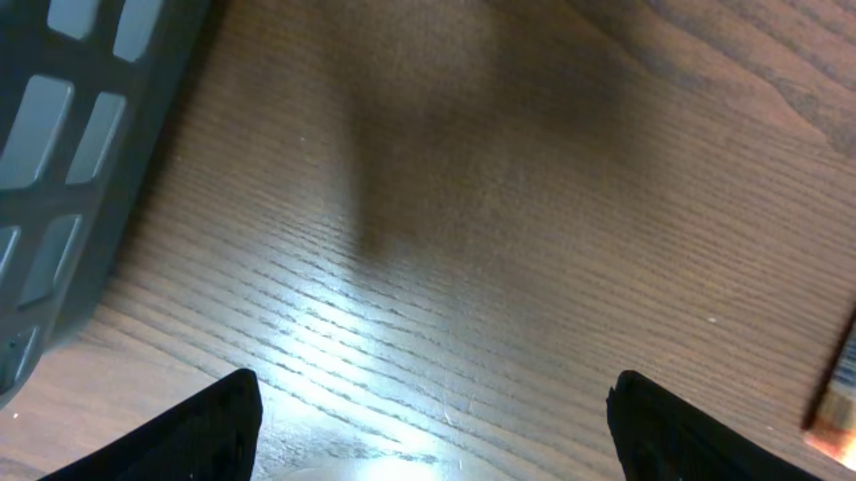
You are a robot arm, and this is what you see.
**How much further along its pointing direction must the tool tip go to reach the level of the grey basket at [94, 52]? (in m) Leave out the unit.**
0.052

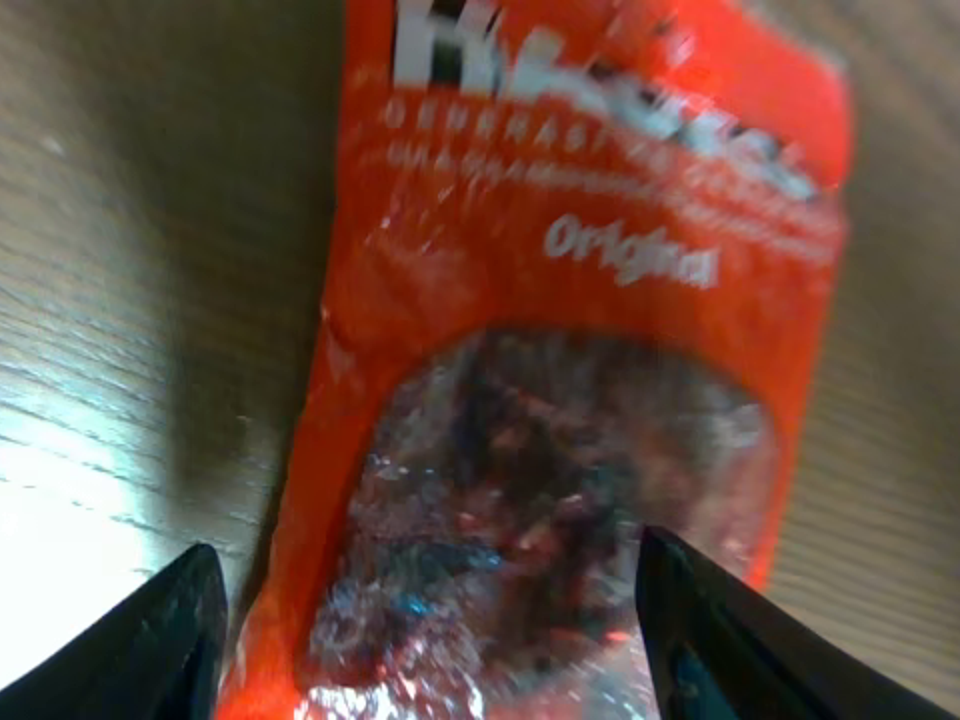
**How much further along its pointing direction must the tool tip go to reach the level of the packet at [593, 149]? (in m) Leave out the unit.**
0.037

